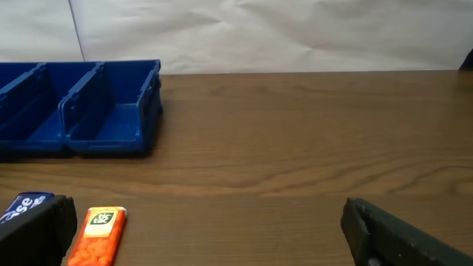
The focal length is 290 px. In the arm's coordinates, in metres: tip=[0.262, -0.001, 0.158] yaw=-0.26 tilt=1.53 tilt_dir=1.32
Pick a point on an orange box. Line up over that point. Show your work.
Orange box: pixel (99, 231)
Going straight down, the gripper lands: below the image
Offset right in the image ≈ -0.111 m
Offset up in the image ≈ 0.098 m
Image right, in the arm's axes = (cos(yaw), sin(yaw)) = (cos(-0.26), sin(-0.26)) = (0.966, -0.257)
Image up, in the arm's axes = (-sin(yaw), cos(yaw)) = (0.257, 0.966)
Move = offset right · image right + offset up · image up = -0.111 · (0.966, -0.257) + 0.098 · (0.257, 0.966) = (-0.082, 0.123) m
Goal = tip + move = (0.262, -0.001) + (-0.082, 0.123) = (0.180, 0.122) m
Length of the move = √((-0.082)² + 0.123²) = 0.148 m
Already lined up (within 0.02 m)? 0.148 ≥ 0.02, so no
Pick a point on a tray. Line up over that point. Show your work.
Tray: pixel (64, 108)
Going straight down, the gripper lands: below the image
Offset right in the image ≈ -0.189 m
Offset up in the image ≈ 0.228 m
Image right, in the arm's axes = (cos(yaw), sin(yaw)) = (cos(-0.26), sin(-0.26)) = (0.966, -0.257)
Image up, in the arm's axes = (-sin(yaw), cos(yaw)) = (0.257, 0.966)
Move = offset right · image right + offset up · image up = -0.189 · (0.966, -0.257) + 0.228 · (0.257, 0.966) = (-0.124, 0.269) m
Goal = tip + move = (0.262, -0.001) + (-0.124, 0.269) = (0.138, 0.268) m
Length of the move = √((-0.124)² + 0.269²) = 0.296 m
Already lined up (within 0.02 m)? 0.296 ≥ 0.02, so no
